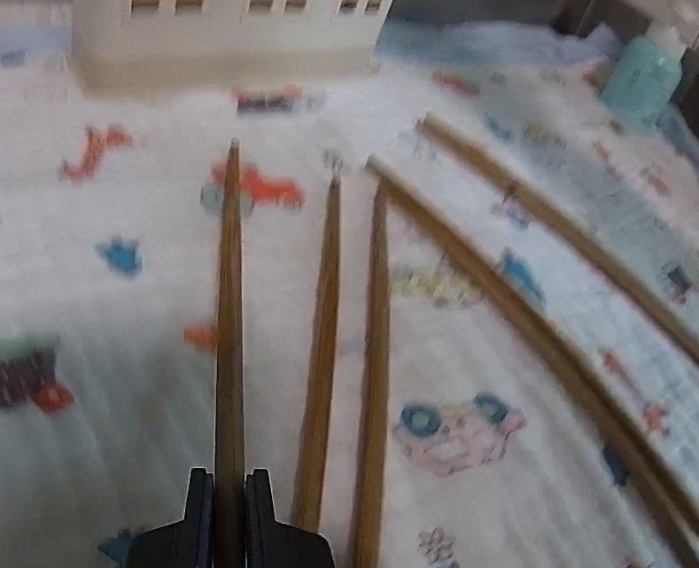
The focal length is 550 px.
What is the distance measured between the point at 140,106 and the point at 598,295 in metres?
0.25

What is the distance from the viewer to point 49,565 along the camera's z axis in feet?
0.35

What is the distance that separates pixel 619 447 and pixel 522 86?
0.35 metres

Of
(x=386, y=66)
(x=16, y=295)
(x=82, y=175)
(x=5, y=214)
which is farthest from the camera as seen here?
(x=386, y=66)

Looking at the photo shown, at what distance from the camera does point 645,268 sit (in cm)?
31.3

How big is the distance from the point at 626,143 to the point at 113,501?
517 millimetres

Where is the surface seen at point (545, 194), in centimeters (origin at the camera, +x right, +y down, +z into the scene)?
(12.3, -5.7, 32.2)

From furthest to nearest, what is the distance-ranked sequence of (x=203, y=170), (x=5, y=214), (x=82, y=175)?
(x=203, y=170) → (x=82, y=175) → (x=5, y=214)

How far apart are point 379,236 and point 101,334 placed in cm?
12.2

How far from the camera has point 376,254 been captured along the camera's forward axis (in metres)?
0.22

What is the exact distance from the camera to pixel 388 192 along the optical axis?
0.843ft

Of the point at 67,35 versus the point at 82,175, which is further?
the point at 67,35

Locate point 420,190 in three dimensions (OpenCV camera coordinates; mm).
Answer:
(37, -47, 273)

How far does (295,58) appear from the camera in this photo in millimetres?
302

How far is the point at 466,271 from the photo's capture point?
0.24 m

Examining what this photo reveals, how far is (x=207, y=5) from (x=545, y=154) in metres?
0.24

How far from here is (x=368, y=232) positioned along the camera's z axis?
0.23 metres

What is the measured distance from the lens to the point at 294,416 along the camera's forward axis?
164mm

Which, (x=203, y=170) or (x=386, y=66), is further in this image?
(x=386, y=66)

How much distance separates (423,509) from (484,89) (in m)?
0.35

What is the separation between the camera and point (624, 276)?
289 mm

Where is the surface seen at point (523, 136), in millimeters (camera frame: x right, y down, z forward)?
(128, -107, 372)

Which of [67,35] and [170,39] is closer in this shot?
[170,39]
